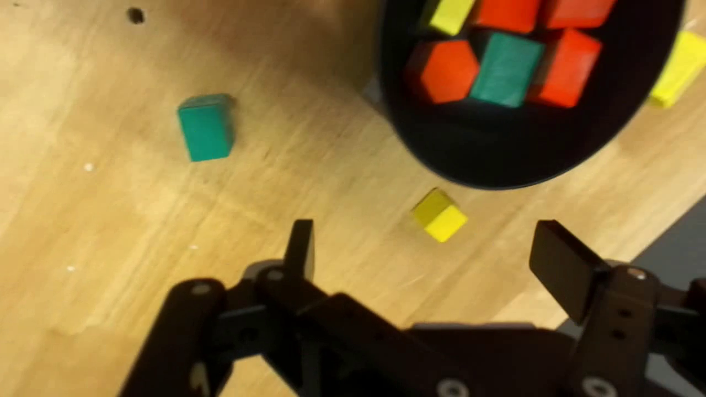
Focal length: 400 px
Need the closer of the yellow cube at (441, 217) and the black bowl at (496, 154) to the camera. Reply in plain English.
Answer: Of the black bowl at (496, 154) and the yellow cube at (441, 217), the one nearer the lens is the black bowl.
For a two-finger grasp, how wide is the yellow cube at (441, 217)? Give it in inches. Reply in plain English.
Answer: The span of the yellow cube at (441, 217) from edge to edge is 1.4 in.
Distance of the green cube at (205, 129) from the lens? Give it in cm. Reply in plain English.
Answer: The depth of the green cube at (205, 129) is 23.8 cm.
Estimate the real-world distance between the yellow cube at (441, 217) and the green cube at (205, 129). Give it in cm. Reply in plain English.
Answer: The straight-line distance between the yellow cube at (441, 217) and the green cube at (205, 129) is 17.9 cm.
